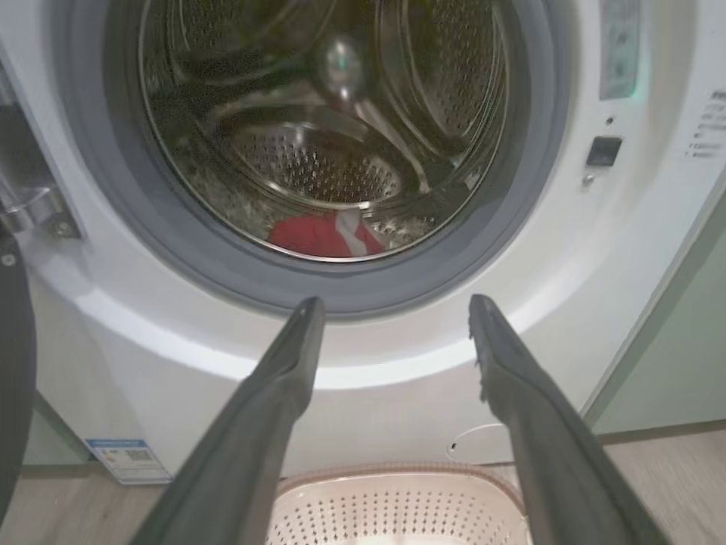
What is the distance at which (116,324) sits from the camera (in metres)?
0.337

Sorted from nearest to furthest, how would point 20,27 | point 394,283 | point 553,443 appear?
point 553,443
point 20,27
point 394,283

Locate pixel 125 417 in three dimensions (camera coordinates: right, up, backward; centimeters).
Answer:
(-25.2, -15.5, -42.4)

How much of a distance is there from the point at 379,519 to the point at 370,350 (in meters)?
0.232

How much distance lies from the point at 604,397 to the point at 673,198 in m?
0.299

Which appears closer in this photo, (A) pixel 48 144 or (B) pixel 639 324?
(A) pixel 48 144

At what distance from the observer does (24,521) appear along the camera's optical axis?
1.747 ft

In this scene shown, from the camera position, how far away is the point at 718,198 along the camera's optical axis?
0.844ft

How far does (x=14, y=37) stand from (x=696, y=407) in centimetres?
78.1

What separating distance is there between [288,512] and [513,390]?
43.0 centimetres

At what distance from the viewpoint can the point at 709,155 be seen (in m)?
0.233

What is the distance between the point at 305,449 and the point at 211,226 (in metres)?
0.291

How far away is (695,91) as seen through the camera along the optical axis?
206mm

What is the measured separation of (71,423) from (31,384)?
0.674 feet

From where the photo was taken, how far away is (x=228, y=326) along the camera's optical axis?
1.182 feet

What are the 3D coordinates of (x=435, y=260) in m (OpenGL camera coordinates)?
(0.066, 0.012, -0.334)

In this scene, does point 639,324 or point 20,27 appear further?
point 639,324

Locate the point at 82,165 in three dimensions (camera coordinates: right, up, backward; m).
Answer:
(-0.186, 0.071, -0.261)

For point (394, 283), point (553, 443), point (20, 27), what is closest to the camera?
point (553, 443)

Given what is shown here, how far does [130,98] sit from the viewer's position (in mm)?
260

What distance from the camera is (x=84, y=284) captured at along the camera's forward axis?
322 mm

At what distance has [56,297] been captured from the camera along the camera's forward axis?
31.3 cm

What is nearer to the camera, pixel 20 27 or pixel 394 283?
pixel 20 27
